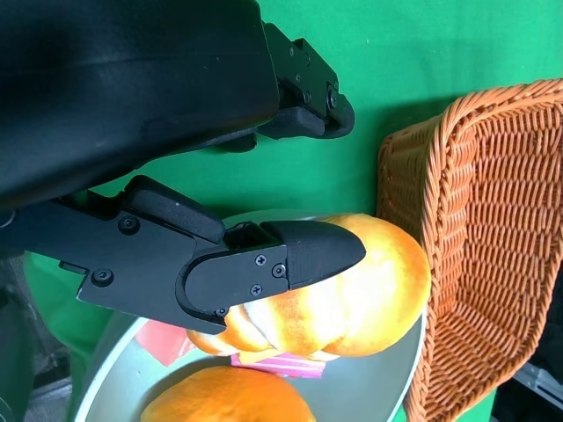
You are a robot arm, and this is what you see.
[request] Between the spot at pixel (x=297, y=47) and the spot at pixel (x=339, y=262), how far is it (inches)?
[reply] 3.7 inches
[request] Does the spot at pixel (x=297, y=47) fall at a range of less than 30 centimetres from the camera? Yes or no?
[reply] Yes
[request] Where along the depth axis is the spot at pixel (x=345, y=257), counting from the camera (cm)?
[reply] 14.0 centimetres
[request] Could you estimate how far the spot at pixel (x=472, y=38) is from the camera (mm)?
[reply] 302 millimetres
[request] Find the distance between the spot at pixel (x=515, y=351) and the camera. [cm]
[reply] 35.9 centimetres
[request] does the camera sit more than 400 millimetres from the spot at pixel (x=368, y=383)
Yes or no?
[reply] No
